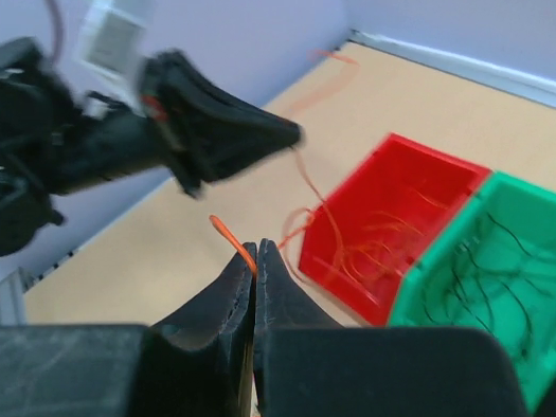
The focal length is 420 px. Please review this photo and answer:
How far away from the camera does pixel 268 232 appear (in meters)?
0.54

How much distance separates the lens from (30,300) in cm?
62.6

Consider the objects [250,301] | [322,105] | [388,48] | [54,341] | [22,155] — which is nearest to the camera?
[54,341]

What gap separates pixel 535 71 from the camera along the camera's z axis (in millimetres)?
553

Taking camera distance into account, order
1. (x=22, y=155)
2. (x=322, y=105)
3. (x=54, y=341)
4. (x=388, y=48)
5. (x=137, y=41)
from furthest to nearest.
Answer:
(x=388, y=48) → (x=322, y=105) → (x=22, y=155) → (x=137, y=41) → (x=54, y=341)

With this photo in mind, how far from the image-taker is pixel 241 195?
0.60 metres

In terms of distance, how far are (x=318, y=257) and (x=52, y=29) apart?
1.518ft

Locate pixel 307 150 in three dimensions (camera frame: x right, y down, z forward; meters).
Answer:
(0.043, -0.085, 0.614)

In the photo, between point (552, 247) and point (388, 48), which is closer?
point (552, 247)

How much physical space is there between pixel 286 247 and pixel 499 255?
0.23 m

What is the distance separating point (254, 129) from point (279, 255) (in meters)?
0.22

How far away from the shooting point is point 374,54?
70.6 centimetres

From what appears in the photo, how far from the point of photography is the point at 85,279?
0.61 metres

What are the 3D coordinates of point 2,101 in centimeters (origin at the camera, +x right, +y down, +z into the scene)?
(-18.7, -7.3, 27.8)

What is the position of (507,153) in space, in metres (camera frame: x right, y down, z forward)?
(0.270, -0.064, 0.488)

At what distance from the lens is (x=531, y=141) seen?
1.600 feet

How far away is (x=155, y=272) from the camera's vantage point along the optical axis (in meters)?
0.57

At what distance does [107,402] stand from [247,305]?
59mm

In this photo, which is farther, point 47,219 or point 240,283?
point 47,219

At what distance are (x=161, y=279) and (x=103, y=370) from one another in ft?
1.80

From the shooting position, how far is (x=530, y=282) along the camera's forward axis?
0.38m

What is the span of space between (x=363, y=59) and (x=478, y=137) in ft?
0.89

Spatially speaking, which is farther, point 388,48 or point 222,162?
point 388,48
